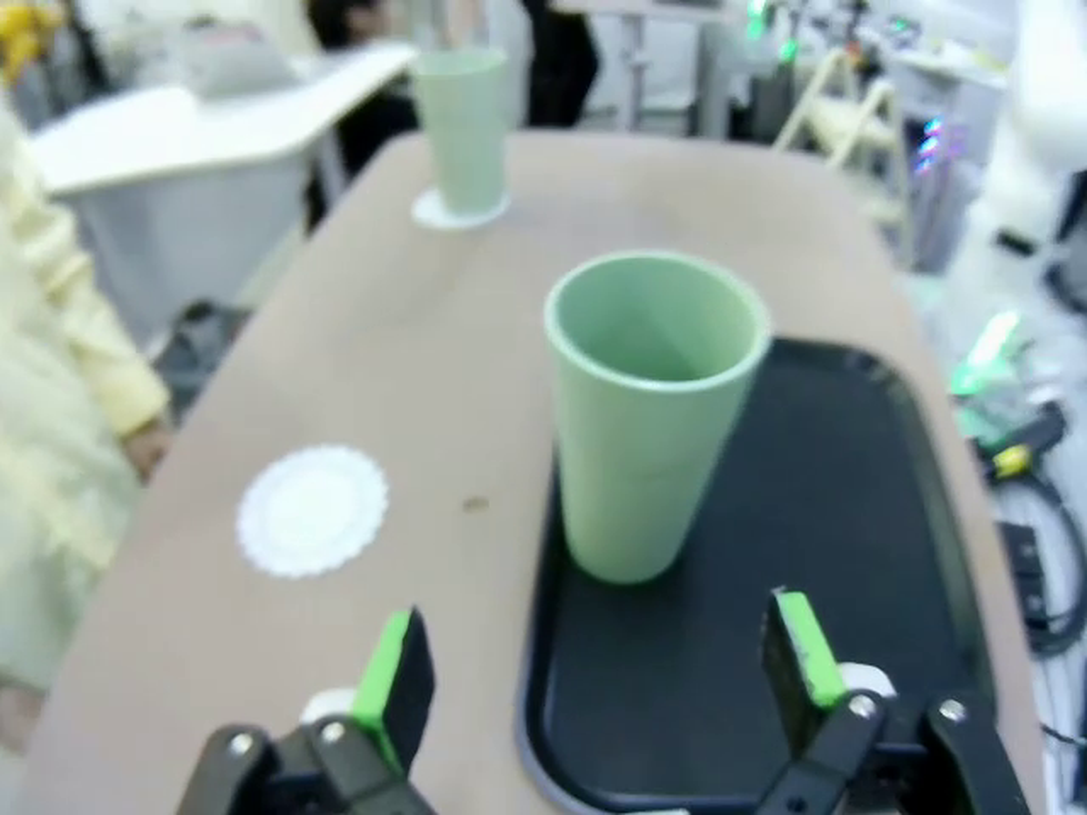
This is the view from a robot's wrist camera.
From the viewpoint of this photo, the uncovered coaster at (313, 506) is 37.0 cm away.
The tray cup at (646, 413) and the uncovered coaster at (313, 506) are 24.3 cm apart.
The tray cup at (646, 413) measures 7.6 cm across.
